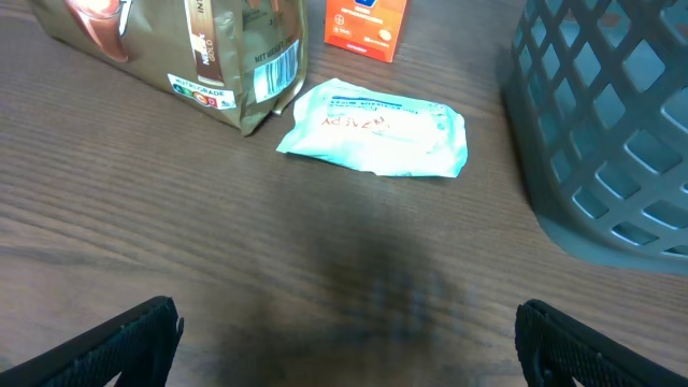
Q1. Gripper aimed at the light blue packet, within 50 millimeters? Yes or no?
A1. yes

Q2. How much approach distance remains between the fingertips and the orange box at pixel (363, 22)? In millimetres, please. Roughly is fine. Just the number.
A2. 266

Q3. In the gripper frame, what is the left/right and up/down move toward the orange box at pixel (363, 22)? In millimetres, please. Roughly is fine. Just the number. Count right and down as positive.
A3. (+15, -74)

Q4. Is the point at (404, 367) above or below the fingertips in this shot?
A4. below

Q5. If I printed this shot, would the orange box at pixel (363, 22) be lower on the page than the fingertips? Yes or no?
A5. no

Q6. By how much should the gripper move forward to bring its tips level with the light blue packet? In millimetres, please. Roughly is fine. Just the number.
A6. 157

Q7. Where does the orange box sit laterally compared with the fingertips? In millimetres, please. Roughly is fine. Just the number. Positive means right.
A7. +15

